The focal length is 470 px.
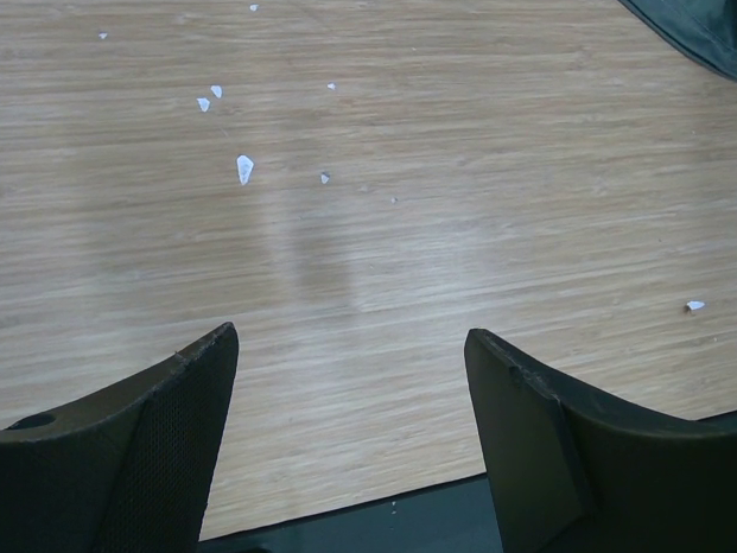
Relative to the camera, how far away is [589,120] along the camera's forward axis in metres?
0.319

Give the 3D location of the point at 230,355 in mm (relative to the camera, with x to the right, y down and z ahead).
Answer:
(-42, 24, 141)

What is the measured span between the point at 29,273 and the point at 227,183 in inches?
4.56

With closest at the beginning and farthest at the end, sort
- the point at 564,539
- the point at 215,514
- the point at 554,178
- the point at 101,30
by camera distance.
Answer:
the point at 564,539 → the point at 101,30 → the point at 215,514 → the point at 554,178

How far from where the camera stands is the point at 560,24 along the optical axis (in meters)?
0.306

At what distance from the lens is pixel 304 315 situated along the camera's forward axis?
11.22 inches

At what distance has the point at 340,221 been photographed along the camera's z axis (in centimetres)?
28.5

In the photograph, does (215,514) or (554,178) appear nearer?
(215,514)

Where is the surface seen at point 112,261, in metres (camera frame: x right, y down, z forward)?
(-0.142, -0.008, 0.256)

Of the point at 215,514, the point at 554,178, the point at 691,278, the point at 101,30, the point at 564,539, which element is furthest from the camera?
the point at 691,278

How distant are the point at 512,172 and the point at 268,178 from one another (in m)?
0.158

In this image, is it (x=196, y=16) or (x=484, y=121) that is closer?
(x=196, y=16)

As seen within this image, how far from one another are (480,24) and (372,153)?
0.109 meters

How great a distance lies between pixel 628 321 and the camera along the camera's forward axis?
34.3 cm

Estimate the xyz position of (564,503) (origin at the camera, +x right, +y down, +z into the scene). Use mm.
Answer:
(34, 40, 81)

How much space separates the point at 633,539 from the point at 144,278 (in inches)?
10.16

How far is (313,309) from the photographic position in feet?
0.939

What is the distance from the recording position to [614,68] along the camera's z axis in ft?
1.047

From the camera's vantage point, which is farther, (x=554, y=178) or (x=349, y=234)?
(x=554, y=178)

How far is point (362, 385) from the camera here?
0.980ft

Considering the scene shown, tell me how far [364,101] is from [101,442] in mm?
251

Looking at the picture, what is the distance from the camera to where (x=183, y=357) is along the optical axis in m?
0.115

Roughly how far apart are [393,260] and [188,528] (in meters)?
0.210
